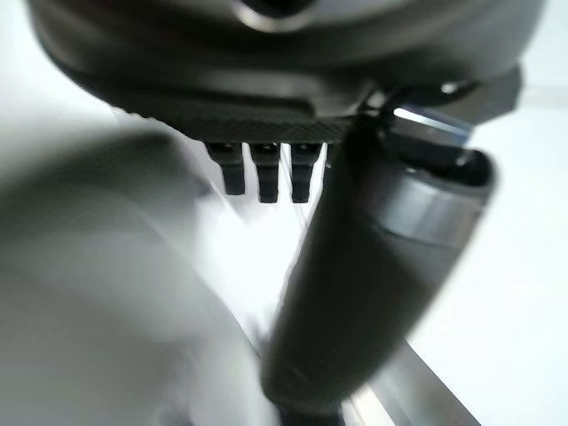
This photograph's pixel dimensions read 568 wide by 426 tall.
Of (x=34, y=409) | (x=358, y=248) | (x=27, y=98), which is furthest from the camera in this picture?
(x=27, y=98)

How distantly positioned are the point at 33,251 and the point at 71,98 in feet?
0.384

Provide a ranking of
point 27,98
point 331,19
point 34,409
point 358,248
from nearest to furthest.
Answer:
point 331,19 → point 358,248 → point 34,409 → point 27,98

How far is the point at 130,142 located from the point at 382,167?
0.230 m

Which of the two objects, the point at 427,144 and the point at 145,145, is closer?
the point at 427,144

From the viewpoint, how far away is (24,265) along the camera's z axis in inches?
5.47

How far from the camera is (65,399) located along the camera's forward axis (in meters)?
0.128

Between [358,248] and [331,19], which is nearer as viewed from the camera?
[331,19]

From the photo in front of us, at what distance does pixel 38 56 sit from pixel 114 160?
75 mm

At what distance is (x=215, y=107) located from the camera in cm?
5.7

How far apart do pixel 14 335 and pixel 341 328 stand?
0.157 meters

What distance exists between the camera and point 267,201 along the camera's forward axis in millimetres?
170

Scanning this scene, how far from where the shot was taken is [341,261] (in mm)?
65

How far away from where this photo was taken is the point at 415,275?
60 mm

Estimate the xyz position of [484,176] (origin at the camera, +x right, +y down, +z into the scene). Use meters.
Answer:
(0.039, -0.010, 0.055)

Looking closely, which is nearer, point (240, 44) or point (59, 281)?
point (240, 44)

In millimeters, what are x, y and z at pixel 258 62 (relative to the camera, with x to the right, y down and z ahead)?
(-7, -29, 47)

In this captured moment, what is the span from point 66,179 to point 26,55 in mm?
80

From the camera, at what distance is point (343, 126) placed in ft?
0.219

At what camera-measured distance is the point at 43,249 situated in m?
0.148

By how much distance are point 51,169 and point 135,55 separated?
0.184 meters

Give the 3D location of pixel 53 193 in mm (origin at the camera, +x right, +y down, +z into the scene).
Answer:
(-153, -21, 167)

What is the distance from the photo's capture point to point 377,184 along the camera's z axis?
55mm
